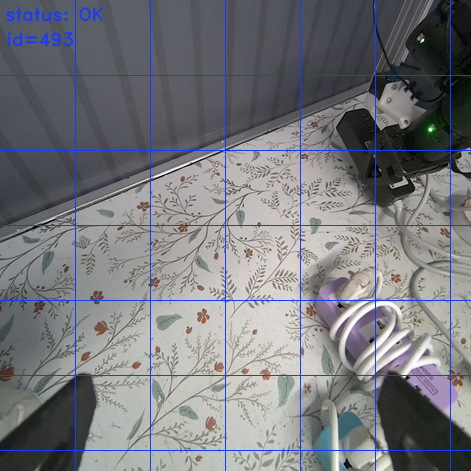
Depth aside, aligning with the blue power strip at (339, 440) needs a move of 9.9 centimeters right and 20.8 centimeters down.
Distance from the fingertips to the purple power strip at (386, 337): 26.0 centimeters.
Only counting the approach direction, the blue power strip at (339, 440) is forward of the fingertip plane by 9.5 centimeters.
